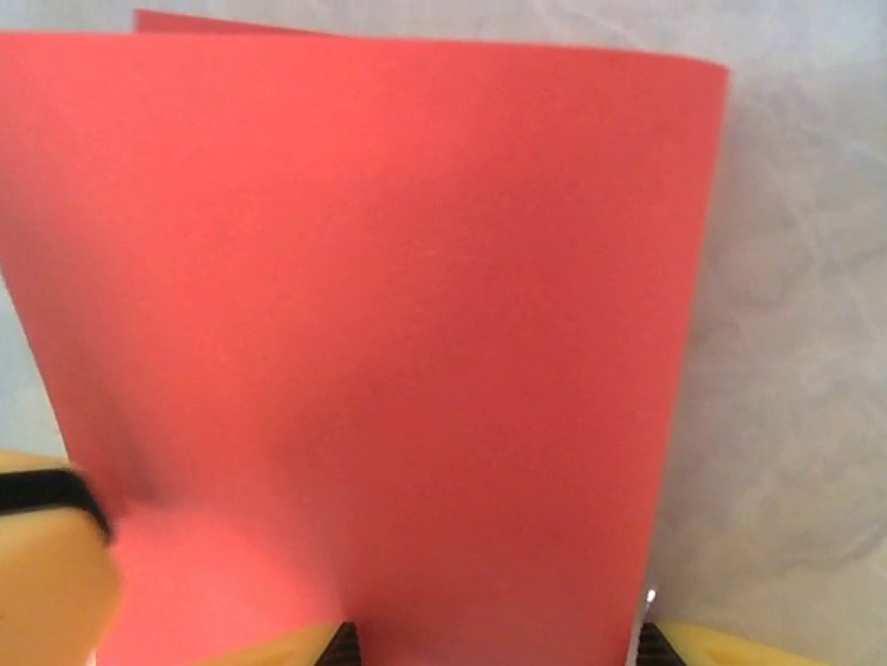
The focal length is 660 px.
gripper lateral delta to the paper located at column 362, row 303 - Left 0.016m
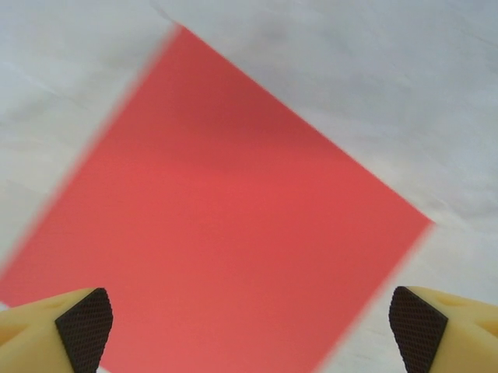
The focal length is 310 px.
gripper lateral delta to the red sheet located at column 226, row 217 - Left 0.013m
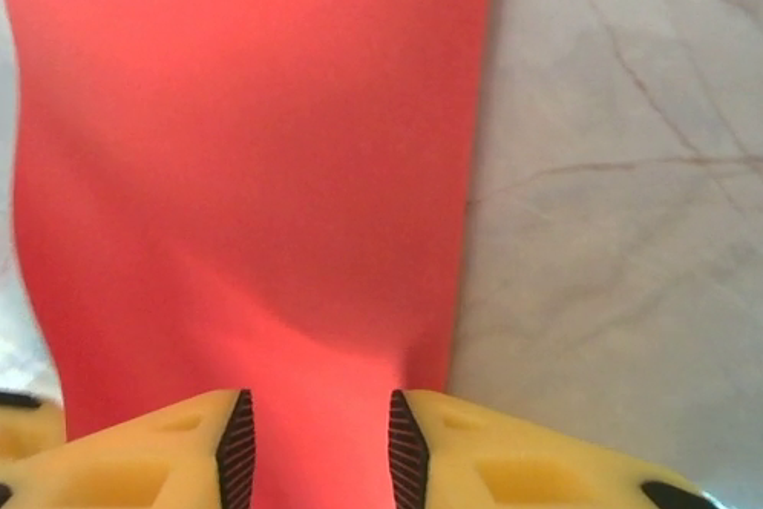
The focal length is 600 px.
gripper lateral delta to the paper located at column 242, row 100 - Left 0.012m
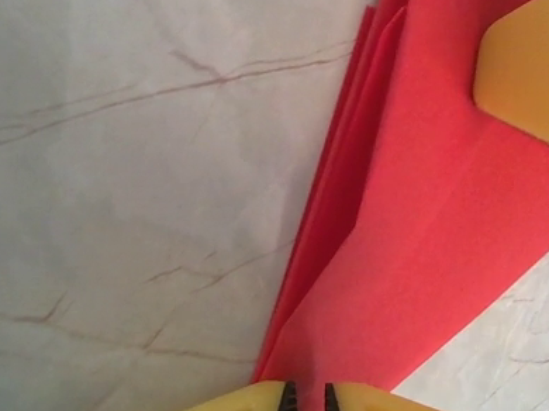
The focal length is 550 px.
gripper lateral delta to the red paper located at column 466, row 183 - Right 0.031m
